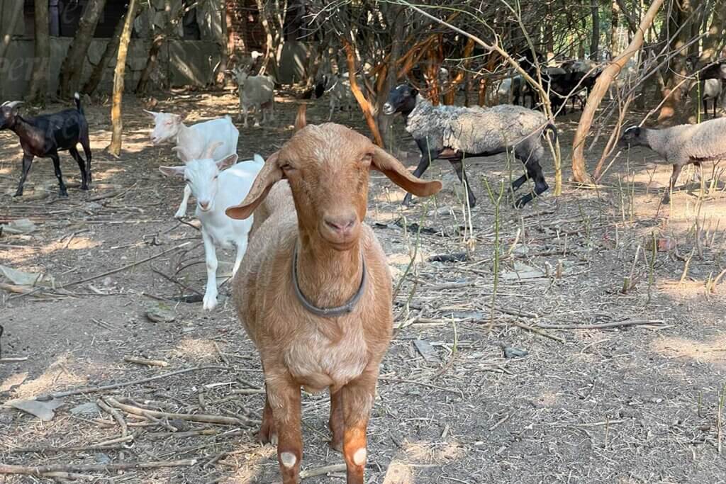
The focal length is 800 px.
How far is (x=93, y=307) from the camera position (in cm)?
568

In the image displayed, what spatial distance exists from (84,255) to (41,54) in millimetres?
9432

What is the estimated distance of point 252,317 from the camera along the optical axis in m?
3.43

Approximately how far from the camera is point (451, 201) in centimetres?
860

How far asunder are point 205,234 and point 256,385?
1.80 m

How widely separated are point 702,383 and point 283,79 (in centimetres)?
2009

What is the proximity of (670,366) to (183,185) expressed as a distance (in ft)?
22.0

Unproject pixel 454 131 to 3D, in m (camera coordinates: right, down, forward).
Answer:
(0.98, -1.18, 8.55)

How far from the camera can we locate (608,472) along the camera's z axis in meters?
3.57

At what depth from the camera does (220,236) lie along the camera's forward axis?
5.95 metres

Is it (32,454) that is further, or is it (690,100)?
(690,100)

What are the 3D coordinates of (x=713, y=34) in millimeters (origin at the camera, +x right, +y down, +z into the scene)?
(5010, -2969, 11453)

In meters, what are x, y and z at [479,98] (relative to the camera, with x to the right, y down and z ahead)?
(1.81, -2.23, 12.44)

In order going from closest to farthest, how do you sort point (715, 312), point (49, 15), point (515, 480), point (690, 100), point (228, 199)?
point (515, 480) → point (715, 312) → point (228, 199) → point (690, 100) → point (49, 15)

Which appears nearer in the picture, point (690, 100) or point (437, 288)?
point (437, 288)

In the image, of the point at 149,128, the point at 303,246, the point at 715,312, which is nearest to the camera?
the point at 303,246

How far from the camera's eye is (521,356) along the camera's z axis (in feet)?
15.5

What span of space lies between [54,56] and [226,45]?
4.65m

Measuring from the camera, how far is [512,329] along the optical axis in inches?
200

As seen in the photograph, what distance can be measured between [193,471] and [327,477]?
61 cm

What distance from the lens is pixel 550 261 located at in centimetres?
638

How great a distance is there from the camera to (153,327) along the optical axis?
541 cm
